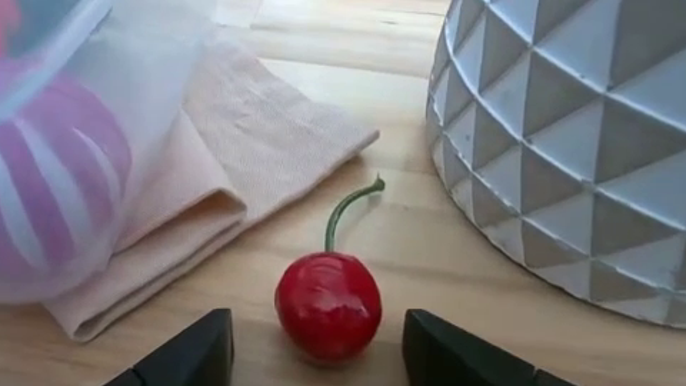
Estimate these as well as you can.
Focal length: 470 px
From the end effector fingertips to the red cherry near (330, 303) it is 1.6 centimeters.
